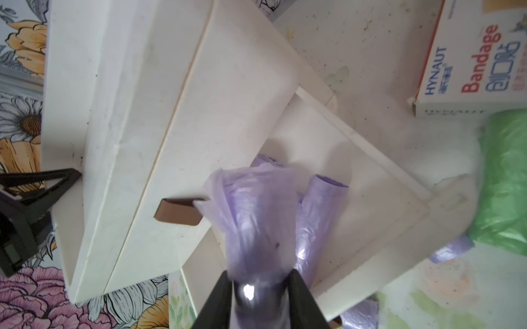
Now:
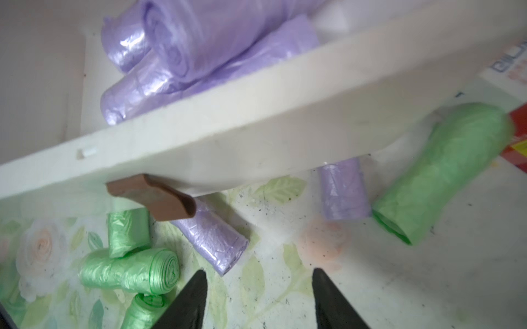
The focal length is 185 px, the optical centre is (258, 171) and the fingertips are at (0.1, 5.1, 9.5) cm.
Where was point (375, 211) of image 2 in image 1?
[476, 239]
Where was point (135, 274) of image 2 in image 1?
out of view
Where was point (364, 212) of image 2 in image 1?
[466, 244]
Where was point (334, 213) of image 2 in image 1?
[442, 254]
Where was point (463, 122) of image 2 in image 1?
[503, 135]
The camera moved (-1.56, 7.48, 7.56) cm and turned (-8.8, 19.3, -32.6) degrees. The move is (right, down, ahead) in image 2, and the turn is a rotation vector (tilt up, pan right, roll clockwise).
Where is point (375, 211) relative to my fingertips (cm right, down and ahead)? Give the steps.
Match in image 1: (476, 239)
Lens distortion: small, but non-square pixels can throw off triangulation
Depth ≈ 14.7 cm
Right of the camera ≈ 9.3 cm
Down from the camera ≈ 3.0 cm
Offset = (right, down, depth) − fingertips = (9.3, 3.0, 14.7) − (0.1, 5.1, 9.5) = (9.2, -2.1, 5.2) cm
Is that point where the fingertips would close? no
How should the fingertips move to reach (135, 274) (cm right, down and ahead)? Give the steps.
Match in image 1: out of view, so can't triangulate
Depth ≈ 18.3 cm
Right of the camera ≈ -12.3 cm
Down from the camera ≈ 9.5 cm
Offset = (right, down, depth) − fingertips = (-12.3, 9.5, 18.3) − (0.1, 5.1, 9.5) = (-12.4, 4.4, 8.8) cm
Is that point where the fingertips would close? no
